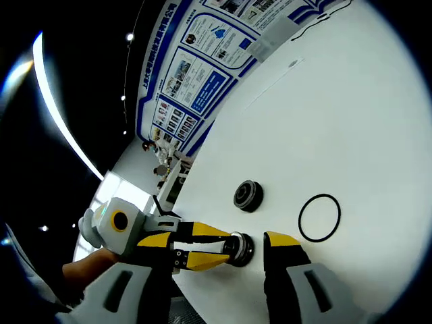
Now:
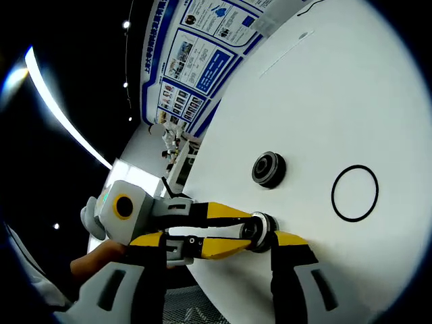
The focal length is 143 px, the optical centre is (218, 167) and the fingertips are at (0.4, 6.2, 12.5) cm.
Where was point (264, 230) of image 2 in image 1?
[240, 247]
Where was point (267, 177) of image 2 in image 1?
[246, 202]
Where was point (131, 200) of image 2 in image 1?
[126, 216]
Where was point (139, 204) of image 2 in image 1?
[133, 220]
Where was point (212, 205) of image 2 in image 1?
[197, 224]
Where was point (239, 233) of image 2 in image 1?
[221, 249]
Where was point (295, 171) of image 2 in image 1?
[270, 198]
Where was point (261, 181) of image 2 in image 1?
[241, 206]
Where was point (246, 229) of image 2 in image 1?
[226, 246]
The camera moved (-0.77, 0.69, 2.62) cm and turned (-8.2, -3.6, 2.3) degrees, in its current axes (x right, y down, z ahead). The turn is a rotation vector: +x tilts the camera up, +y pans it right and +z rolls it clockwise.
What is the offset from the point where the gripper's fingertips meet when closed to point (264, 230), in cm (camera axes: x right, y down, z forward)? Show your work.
Match in image 1: (240, 247)
Lens distortion: too large to triangulate
Estimated depth ≈ 11.7 cm
Right of the camera ≈ 4.2 cm
Down from the camera ≈ 5.8 cm
From the fingertips = (right, down, depth) − fingertips = (4.2, 5.8, 11.7) − (0.4, 6.2, 12.5) = (3.8, -0.4, -0.8) cm
Would the fingertips close on that exact spot? maybe
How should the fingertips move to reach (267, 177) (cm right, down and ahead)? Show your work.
Match in image 1: (246, 202)
Lens distortion: too large to triangulate
Estimated depth ≈ 14.9 cm
Right of the camera ≈ 5.3 cm
Down from the camera ≈ 1.1 cm
From the fingertips = (right, down, depth) − fingertips = (5.3, 1.1, 14.9) − (0.4, 6.2, 12.5) = (4.9, -5.1, 2.4) cm
Would the fingertips close on that exact spot? no
